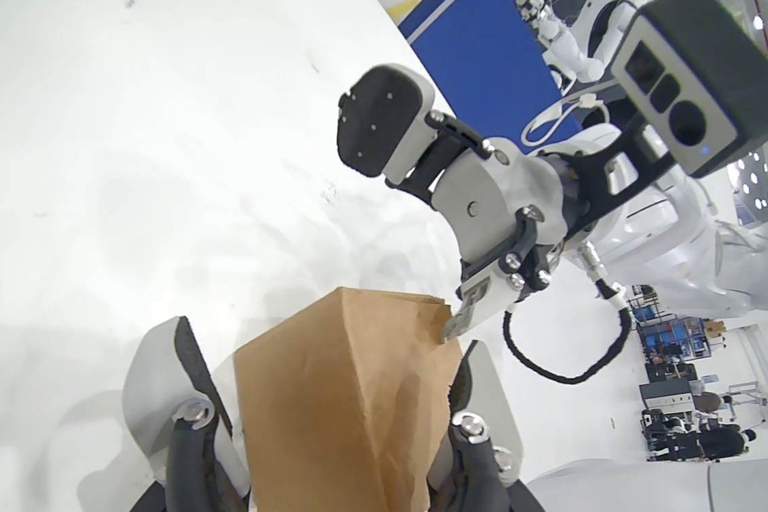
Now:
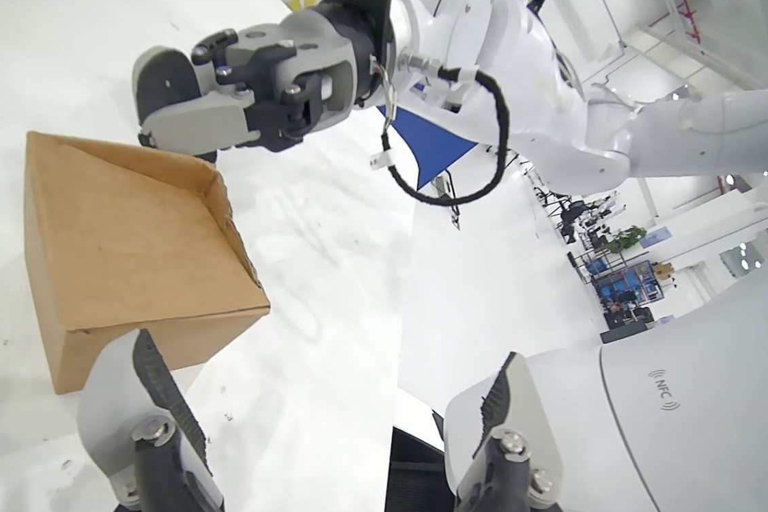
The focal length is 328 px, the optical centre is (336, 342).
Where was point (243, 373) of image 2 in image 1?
hidden
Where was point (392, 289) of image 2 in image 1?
hidden
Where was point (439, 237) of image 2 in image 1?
hidden
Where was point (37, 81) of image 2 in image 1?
[192, 142]
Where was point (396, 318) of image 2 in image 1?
hidden
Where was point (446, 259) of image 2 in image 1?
hidden
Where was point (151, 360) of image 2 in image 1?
on the gripper
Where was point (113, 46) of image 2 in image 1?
[262, 97]
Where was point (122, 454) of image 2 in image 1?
on the gripper
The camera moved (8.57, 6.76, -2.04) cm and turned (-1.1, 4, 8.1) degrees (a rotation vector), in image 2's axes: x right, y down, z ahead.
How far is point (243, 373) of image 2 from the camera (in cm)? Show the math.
Same point in image 1: hidden, so can't triangulate
Estimated depth: about 22.3 cm
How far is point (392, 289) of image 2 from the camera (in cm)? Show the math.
Same point in image 1: hidden, so can't triangulate
Estimated depth: about 39.6 cm
